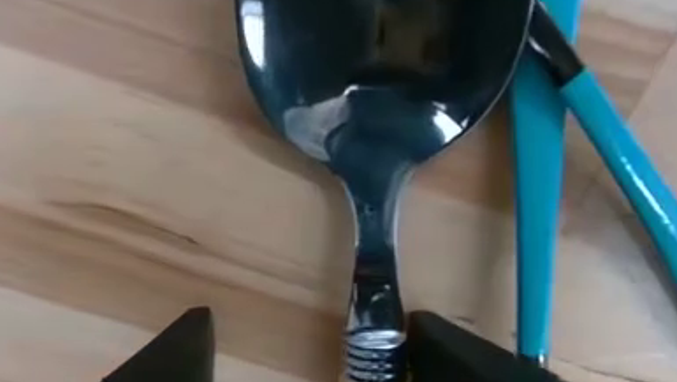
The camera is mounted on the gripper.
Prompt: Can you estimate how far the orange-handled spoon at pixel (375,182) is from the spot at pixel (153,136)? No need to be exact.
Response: ~4 cm

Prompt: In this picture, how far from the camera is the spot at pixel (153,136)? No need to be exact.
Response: ~9 cm

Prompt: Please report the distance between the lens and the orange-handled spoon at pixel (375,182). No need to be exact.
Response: ~9 cm

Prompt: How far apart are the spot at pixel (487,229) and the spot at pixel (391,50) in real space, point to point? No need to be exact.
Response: ~4 cm

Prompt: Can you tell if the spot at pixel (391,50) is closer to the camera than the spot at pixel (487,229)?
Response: Yep

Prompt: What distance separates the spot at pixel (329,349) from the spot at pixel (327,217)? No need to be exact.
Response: ~3 cm

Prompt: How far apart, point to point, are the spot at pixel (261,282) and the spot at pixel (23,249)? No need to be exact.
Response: ~4 cm

